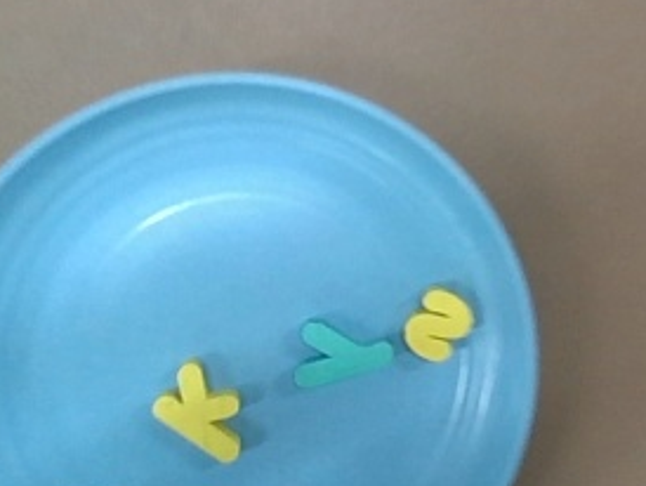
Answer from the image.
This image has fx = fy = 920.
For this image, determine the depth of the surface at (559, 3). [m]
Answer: 0.320 metres
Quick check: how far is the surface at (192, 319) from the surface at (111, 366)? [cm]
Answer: 3.0 centimetres
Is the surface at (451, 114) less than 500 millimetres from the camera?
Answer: yes
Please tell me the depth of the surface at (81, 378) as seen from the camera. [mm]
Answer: 317 millimetres
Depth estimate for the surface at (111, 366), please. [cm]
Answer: 31.8 centimetres
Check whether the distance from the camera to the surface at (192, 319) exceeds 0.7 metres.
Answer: no
